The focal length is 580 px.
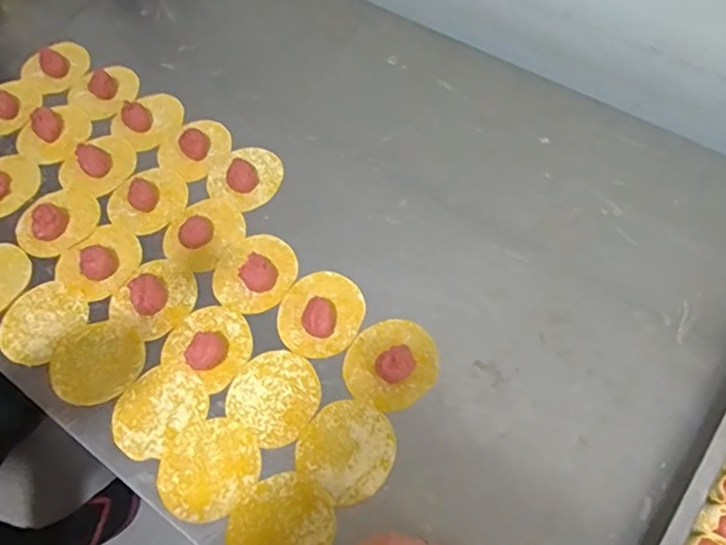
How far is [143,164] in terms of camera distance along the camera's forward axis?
2.147 feet

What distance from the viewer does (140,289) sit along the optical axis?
1.818 feet

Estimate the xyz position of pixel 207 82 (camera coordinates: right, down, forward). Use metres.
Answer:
(-0.189, -0.231, 0.702)

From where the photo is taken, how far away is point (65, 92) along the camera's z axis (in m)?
0.703

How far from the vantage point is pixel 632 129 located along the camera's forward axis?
0.639 meters

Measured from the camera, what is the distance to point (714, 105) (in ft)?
2.067

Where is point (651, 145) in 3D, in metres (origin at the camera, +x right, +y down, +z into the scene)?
(0.314, -0.139, 0.630)

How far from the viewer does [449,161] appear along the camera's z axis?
0.631m

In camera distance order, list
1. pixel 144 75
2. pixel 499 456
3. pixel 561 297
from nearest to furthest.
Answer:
1. pixel 499 456
2. pixel 561 297
3. pixel 144 75

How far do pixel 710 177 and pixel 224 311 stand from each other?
518 mm

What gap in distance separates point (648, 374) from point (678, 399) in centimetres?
3.1

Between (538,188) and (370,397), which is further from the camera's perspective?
(538,188)

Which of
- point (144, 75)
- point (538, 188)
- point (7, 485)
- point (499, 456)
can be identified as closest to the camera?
point (499, 456)

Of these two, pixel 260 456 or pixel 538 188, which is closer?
pixel 260 456

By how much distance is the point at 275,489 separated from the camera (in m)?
0.481

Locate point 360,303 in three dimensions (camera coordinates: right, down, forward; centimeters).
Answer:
(-0.2, 2.9, 55.7)

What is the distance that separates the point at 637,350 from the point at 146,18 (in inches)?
27.55

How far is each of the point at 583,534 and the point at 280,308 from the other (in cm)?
32.3

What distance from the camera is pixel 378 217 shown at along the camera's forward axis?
1.971 ft

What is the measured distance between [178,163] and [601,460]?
517 millimetres

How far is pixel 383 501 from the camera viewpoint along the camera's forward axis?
18.65 inches

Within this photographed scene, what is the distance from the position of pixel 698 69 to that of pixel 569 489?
0.467 meters
